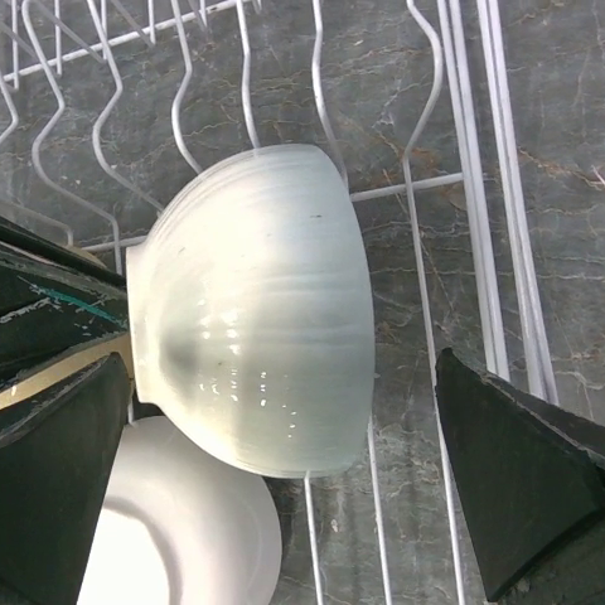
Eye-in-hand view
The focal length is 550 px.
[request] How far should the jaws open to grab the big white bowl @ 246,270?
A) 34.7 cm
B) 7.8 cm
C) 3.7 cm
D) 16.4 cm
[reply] B
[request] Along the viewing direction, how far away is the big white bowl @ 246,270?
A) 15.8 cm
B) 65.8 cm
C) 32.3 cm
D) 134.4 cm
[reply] A
